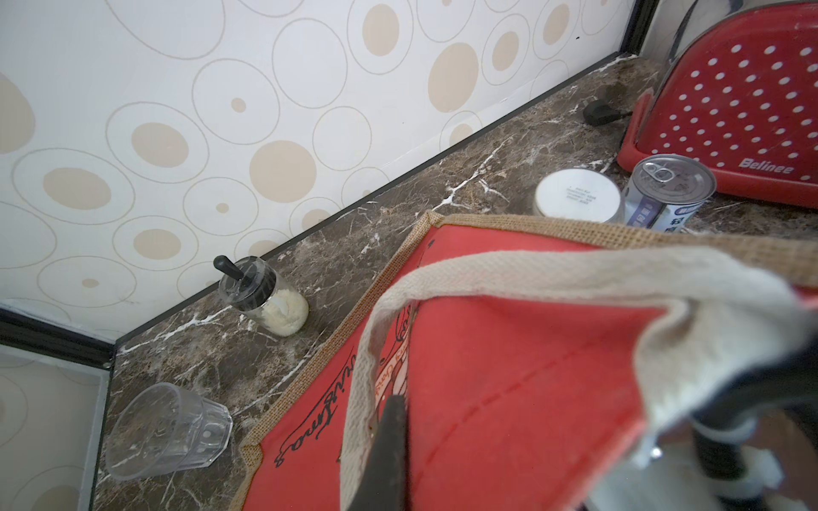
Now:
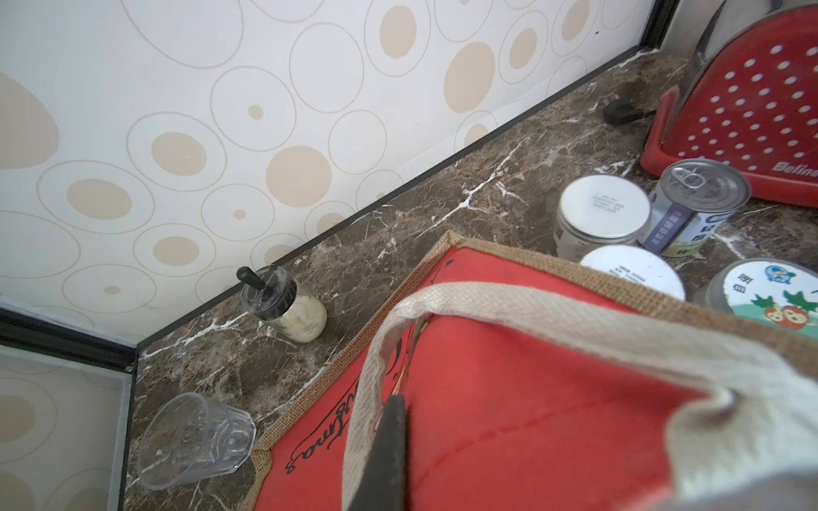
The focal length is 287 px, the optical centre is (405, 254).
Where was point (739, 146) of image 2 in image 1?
[707, 143]
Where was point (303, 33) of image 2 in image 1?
[285, 28]
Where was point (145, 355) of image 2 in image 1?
[123, 351]
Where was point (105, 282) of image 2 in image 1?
[83, 274]
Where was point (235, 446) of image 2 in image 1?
[210, 439]
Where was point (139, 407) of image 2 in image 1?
[115, 402]
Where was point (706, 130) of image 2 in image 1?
[676, 128]
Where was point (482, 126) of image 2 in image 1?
[467, 126]
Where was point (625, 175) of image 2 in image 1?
[603, 173]
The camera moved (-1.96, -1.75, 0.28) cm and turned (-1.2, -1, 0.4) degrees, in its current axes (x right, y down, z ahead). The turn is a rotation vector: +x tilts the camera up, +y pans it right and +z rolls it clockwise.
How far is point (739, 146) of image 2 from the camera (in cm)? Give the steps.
Match in image 1: (707, 143)
Lens distortion: small
Without the rotation = (707, 143) rotated by (1.2, 1, -0.4) degrees = (720, 132)
Disparity in x = 720 − 739 = -19 px
Pixels from centre = 720 − 405 = 315 px
Depth = (focal length × move right − pixels from centre × move ahead) ÷ disparity = (287 × (-1.96) − 315 × 0.28) ÷ (-19) = (-562.52 − 88.2) ÷ (-19) = -650.72 ÷ (-19) = 34.2 cm
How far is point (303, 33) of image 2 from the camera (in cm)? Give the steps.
Match in image 1: (285, 28)
Lens distortion: small, but non-square pixels can throw off triangulation
Depth ≈ 35.6 cm
